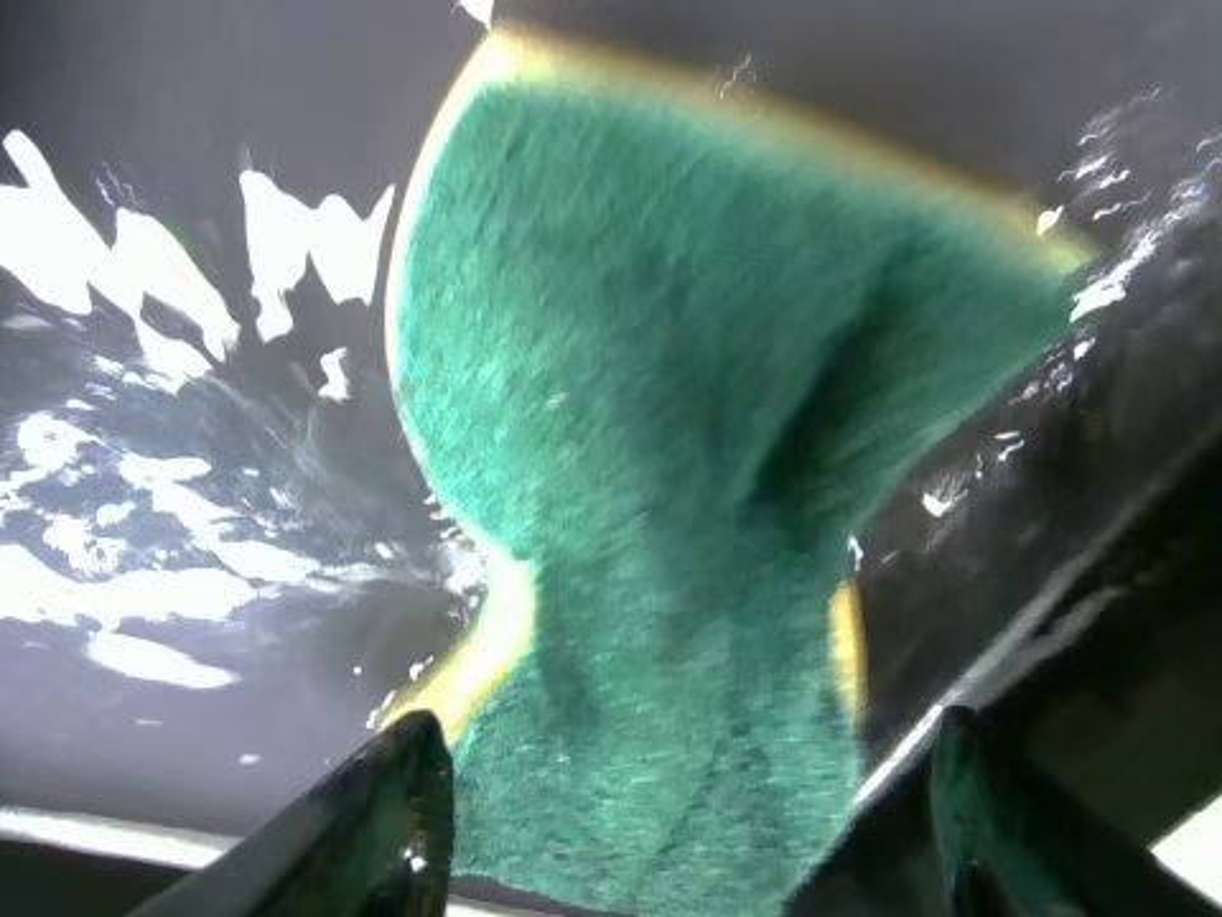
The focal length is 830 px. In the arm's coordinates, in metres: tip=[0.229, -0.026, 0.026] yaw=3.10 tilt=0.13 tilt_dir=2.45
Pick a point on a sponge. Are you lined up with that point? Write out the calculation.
Sponge: pixel (719, 301)
Where the gripper would land: (663, 562)
Offset right in the image ≈ 0.005 m
Offset up in the image ≈ 0.046 m
Image right, in the arm's axes = (cos(yaw), sin(yaw)) = (cos(3.10), sin(3.10)) = (-0.999, 0.042)
Image up, in the arm's axes = (-sin(yaw), cos(yaw)) = (-0.042, -0.999)
Move = offset right × image right + offset up × image up = 0.005 × (-0.999, 0.042) + 0.046 × (-0.042, -0.999) = (-0.007, -0.046) m
Target = tip + move = (0.229, -0.026) + (-0.007, -0.046) = (0.222, -0.072) m
Length of the move = √((-0.007)² + (-0.046)²) = 0.047 m
Lined up (within 0.02 m)? 0.047 ≥ 0.02, so no
